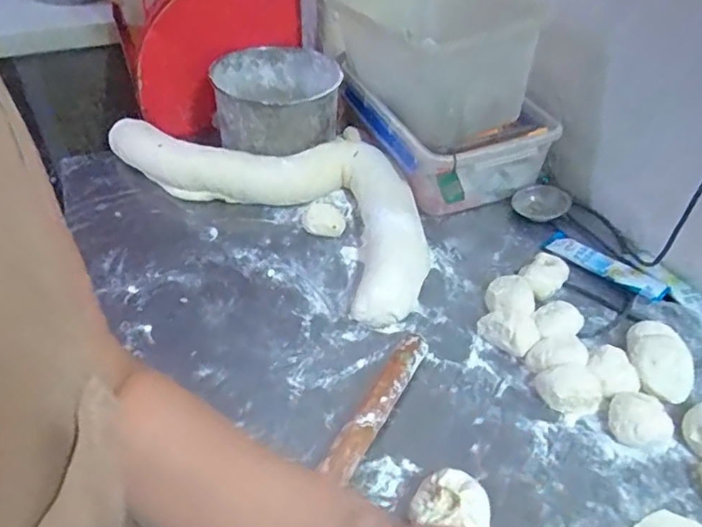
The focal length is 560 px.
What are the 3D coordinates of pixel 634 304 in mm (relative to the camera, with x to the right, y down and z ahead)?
(375, 54, 739)

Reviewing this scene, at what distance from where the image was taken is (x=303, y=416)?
0.627 meters

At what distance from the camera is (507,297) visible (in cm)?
72.6

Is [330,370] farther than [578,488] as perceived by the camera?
Yes

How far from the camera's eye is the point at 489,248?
86.6cm

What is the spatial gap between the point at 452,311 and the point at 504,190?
0.747 feet

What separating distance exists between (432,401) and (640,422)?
22.2 cm

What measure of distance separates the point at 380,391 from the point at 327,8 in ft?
1.995

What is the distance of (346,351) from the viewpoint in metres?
0.686

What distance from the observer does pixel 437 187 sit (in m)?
0.816

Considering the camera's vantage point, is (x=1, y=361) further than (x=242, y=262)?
No

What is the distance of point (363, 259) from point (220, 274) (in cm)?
20.2

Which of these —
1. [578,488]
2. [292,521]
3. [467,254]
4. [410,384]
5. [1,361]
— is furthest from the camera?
[467,254]

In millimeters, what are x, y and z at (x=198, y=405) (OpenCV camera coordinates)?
(-98, 91, 359)

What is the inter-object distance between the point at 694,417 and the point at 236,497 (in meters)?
0.517

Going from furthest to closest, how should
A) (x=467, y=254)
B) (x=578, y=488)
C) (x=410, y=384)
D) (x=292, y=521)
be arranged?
(x=467, y=254)
(x=410, y=384)
(x=578, y=488)
(x=292, y=521)

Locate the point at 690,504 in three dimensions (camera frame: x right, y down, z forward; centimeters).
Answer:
(34.0, 24.1, 56.0)

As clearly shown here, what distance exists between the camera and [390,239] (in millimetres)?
806

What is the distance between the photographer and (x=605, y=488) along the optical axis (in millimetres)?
568

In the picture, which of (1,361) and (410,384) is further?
(410,384)

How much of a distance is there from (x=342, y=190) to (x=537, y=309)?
14.21 inches

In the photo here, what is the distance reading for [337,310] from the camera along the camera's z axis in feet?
2.404

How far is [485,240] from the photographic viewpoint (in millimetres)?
872
